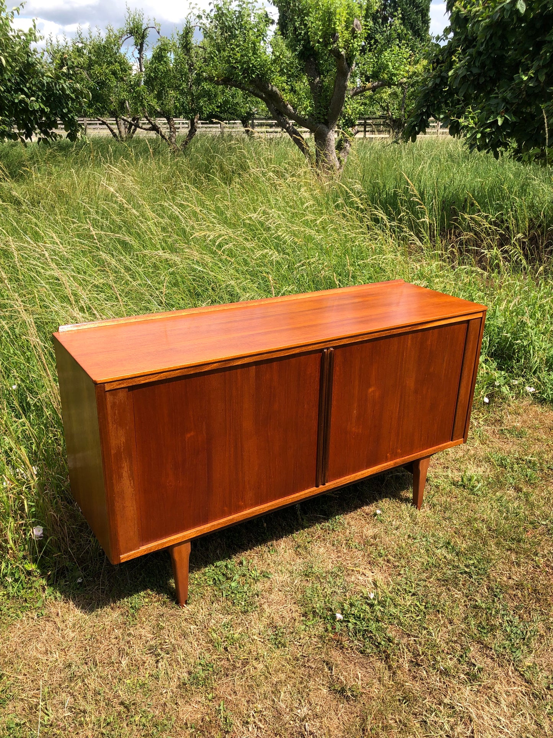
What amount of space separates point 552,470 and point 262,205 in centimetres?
277

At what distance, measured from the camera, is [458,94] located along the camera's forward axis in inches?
211

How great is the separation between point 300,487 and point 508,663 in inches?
34.9

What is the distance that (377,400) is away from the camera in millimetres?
2209

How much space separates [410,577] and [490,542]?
44cm

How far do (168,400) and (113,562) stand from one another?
54 centimetres

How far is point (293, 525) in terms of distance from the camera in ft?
8.24

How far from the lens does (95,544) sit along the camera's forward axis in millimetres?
2236

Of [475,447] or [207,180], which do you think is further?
[207,180]

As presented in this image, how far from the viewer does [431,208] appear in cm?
582

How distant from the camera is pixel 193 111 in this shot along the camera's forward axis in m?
11.8

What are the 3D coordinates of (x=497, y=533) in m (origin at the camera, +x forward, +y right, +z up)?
(2.47, 0.95, -0.71)

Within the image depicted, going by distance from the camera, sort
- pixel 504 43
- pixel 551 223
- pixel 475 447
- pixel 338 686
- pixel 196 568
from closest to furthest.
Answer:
1. pixel 338 686
2. pixel 196 568
3. pixel 475 447
4. pixel 504 43
5. pixel 551 223

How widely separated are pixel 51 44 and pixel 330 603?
14.3 meters

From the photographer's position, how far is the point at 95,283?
336cm

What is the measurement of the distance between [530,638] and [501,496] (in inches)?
33.2

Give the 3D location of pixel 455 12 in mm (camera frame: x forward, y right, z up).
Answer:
(5406, 1694, 3366)

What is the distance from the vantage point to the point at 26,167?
19.2 feet

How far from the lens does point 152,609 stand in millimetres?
2033

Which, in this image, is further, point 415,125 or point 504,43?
point 415,125

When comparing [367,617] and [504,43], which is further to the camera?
[504,43]

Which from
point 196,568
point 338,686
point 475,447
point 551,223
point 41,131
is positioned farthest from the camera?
point 41,131

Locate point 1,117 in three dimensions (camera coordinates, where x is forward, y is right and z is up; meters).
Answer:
(6.18, -2.97, 2.71)
